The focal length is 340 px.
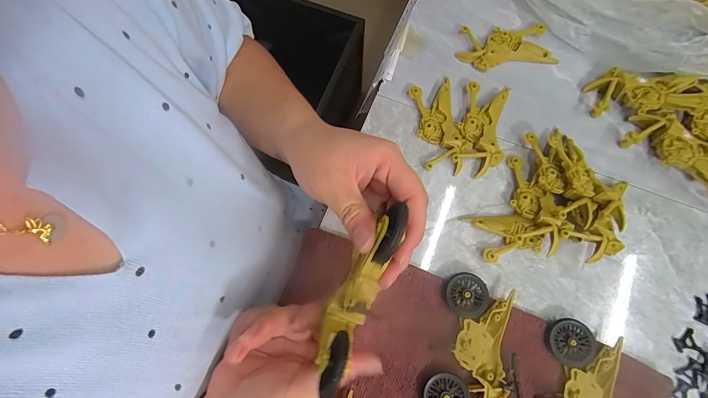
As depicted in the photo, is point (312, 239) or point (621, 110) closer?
point (312, 239)

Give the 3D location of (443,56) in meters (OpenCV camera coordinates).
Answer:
(0.099, -0.157, 0.380)

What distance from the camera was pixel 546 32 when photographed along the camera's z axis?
38.2 centimetres

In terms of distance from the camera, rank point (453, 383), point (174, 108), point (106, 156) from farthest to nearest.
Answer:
point (453, 383)
point (174, 108)
point (106, 156)

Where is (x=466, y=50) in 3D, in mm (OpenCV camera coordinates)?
(124, -163, 379)

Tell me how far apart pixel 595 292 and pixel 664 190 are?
0.424 feet

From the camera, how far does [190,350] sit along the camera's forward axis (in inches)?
9.30

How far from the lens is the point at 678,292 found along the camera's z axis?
0.318 meters

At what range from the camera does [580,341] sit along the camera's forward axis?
295 mm

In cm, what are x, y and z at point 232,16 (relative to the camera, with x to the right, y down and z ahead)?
(-11.9, -17.9, 33.7)

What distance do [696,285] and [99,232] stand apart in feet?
1.572

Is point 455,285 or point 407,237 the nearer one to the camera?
point 407,237

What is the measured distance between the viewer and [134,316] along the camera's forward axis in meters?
0.204

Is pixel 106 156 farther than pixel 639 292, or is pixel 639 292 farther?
pixel 639 292

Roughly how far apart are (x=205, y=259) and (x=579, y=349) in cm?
31.3

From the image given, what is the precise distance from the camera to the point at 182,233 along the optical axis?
0.225 metres

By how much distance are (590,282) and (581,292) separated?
0.013 m

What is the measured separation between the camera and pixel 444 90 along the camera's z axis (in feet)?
1.185

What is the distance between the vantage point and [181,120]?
0.222 metres

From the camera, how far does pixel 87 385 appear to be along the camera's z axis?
0.187 m

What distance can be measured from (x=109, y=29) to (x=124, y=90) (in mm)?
34

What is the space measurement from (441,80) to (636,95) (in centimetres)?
19.3

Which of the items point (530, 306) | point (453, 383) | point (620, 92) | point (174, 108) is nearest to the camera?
point (174, 108)
